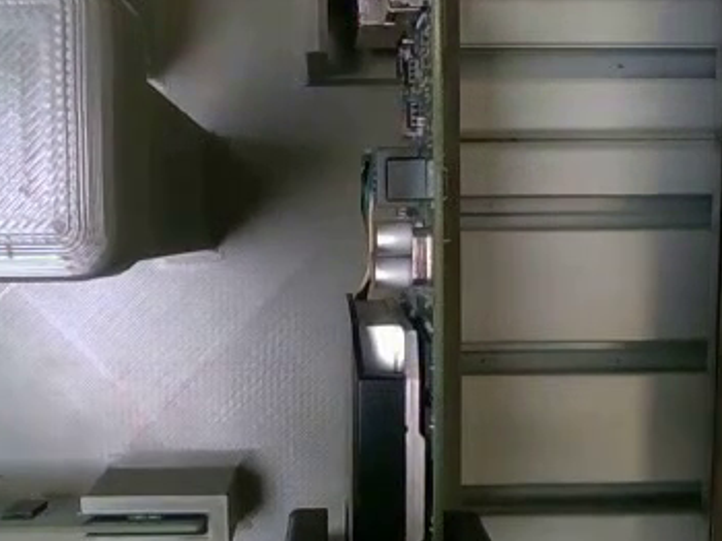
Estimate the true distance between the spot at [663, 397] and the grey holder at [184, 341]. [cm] Roughly 13.0cm
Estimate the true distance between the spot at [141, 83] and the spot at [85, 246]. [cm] Roughly 2.0cm
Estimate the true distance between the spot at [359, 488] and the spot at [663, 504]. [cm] Roughly 12.1cm
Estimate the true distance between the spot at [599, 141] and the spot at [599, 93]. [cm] Roughly 1.2cm
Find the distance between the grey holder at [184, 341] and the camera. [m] Roughly 0.212m
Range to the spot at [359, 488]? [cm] Roughly 14.2cm
